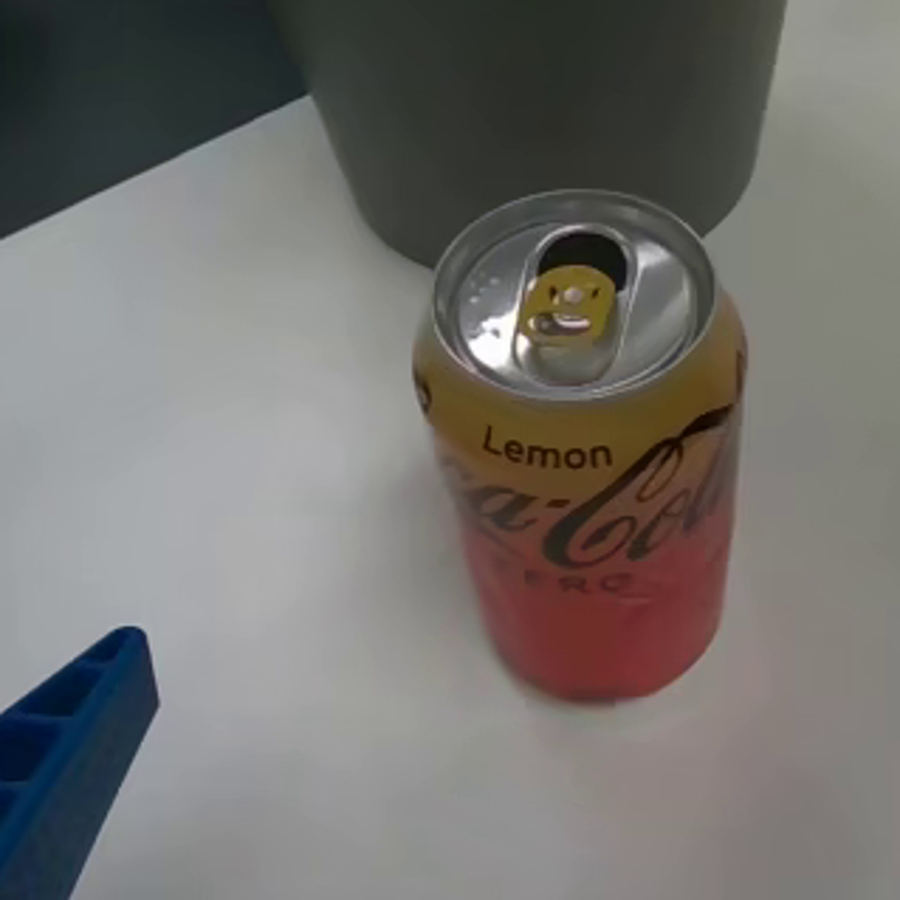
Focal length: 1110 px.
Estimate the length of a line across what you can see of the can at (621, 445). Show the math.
Real span: about 5.8 cm
Edges: (435, 445), (737, 445)
Apparent span = 737 - 435 = 302 px
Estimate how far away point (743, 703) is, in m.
0.273
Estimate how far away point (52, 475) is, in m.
0.339
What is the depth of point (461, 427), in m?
0.201
